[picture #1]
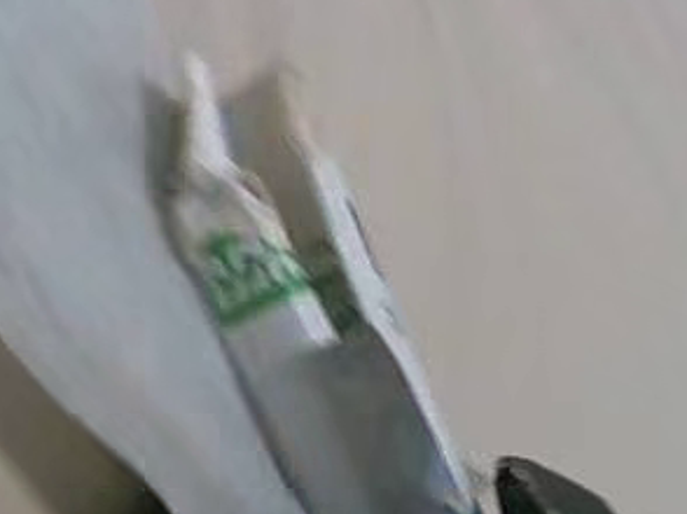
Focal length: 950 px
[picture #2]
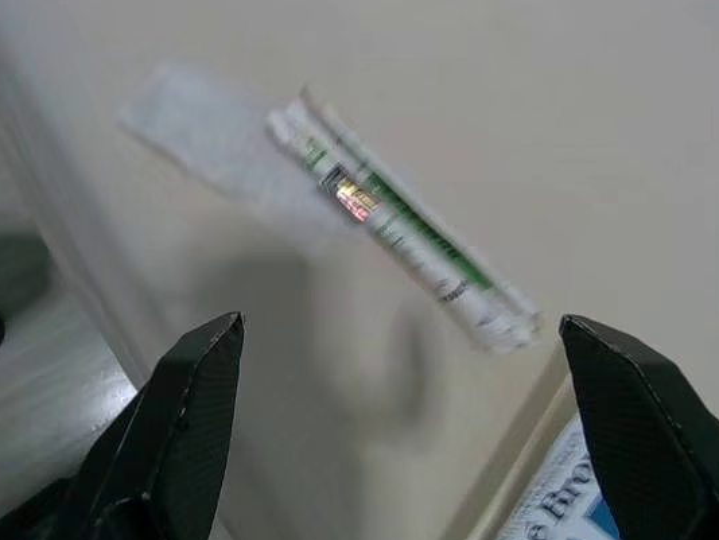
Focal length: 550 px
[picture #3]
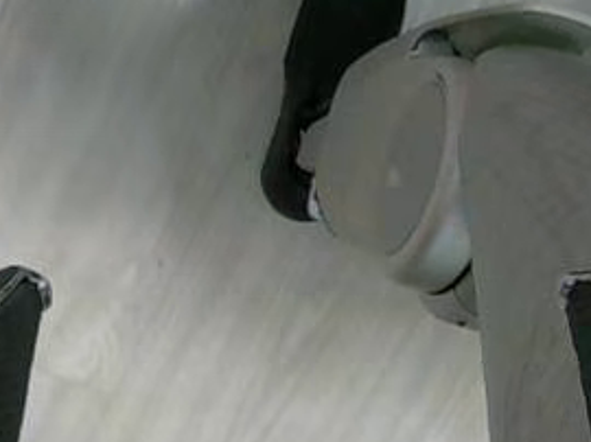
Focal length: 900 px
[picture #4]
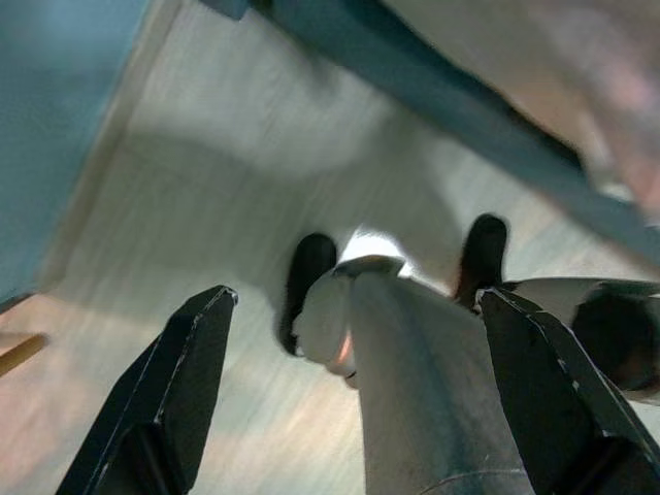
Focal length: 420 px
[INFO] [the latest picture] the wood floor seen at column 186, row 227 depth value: 61.2cm
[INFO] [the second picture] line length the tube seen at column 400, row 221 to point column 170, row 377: 14.8cm
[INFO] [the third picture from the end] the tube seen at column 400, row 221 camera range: 21.7cm
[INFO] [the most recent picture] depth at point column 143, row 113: 58.9cm
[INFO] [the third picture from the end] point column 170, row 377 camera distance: 8.0cm
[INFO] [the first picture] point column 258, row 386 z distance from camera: 9.5cm
